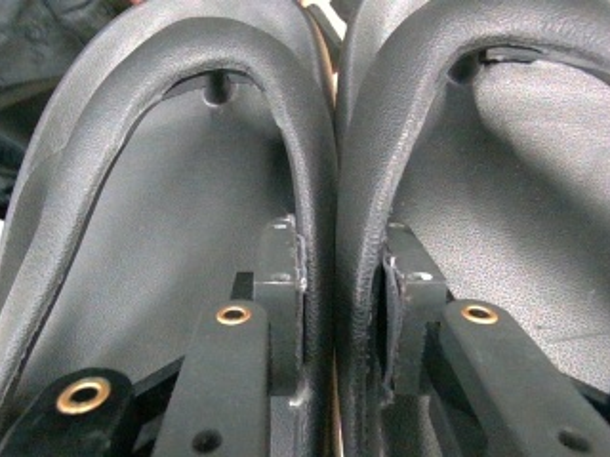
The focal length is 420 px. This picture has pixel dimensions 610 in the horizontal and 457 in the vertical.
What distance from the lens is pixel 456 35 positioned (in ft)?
0.295

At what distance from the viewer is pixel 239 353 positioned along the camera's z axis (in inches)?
2.39

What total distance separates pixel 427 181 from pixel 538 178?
0.140 feet

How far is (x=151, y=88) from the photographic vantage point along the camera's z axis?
107 millimetres

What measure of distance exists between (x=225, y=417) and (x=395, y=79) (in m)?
0.076

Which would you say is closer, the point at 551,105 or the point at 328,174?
the point at 328,174

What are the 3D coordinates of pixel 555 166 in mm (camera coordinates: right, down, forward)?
(93, -23, 155)

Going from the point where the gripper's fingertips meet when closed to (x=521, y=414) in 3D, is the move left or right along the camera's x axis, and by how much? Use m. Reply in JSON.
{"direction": "right", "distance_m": 0.020}

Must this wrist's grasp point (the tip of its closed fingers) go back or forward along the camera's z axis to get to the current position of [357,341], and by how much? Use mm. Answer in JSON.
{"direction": "back", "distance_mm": 23}

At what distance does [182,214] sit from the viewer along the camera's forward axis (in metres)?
0.161

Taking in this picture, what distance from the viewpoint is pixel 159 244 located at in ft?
0.519

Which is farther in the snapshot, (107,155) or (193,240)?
(193,240)

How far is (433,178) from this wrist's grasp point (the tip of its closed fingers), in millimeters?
57

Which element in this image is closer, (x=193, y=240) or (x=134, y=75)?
(x=134, y=75)

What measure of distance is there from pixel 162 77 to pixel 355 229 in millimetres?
64

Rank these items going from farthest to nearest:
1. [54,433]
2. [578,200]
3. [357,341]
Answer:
[578,200], [357,341], [54,433]

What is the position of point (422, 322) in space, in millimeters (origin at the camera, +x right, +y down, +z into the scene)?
(23, 19, 83)

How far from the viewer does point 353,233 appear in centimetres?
9.2

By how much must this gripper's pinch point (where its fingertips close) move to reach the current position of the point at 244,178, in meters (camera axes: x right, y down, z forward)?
(-0.030, -0.026, 0.048)

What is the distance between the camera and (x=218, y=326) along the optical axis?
0.065 meters

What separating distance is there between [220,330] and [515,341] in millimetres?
46

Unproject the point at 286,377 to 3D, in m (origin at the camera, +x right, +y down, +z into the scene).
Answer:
(-0.004, 0.029, 0.079)

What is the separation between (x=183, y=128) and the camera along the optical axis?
0.168 m

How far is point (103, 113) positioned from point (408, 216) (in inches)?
3.83

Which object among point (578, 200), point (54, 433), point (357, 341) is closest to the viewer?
point (54, 433)

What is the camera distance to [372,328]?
0.092 meters
